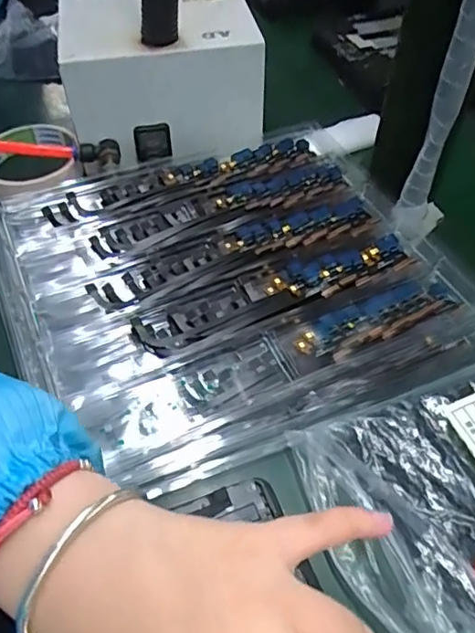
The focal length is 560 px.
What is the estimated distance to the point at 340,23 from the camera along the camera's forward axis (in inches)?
24.93

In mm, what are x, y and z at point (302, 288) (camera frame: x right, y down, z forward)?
(40, -18, 349)

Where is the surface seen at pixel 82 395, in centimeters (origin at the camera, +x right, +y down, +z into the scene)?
(-8.6, 4.3, 31.0)

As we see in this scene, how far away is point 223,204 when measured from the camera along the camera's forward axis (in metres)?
0.40

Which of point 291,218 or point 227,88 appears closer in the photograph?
point 291,218

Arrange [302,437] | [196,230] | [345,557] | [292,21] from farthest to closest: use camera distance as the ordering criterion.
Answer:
[292,21]
[196,230]
[302,437]
[345,557]

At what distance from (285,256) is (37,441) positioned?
20.7 centimetres

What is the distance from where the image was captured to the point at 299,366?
32.5 cm

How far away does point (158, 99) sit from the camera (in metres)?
0.46

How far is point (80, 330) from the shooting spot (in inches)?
13.30

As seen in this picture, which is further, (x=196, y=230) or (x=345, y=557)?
(x=196, y=230)

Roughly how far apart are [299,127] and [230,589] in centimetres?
36.6

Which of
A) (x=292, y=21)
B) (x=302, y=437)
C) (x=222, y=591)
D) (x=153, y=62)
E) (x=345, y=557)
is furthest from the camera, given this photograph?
(x=292, y=21)

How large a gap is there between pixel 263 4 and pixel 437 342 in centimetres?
48.9

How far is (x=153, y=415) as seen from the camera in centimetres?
30.4

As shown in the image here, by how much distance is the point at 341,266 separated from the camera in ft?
1.19

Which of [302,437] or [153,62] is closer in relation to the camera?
[302,437]

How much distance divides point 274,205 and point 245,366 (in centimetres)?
13.4

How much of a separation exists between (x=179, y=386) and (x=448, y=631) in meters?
0.17

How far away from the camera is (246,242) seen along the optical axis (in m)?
0.37

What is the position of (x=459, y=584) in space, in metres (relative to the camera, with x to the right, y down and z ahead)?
(0.099, 0.119, 0.256)

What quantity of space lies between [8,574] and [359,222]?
11.74 inches

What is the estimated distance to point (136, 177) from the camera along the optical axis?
41.1cm
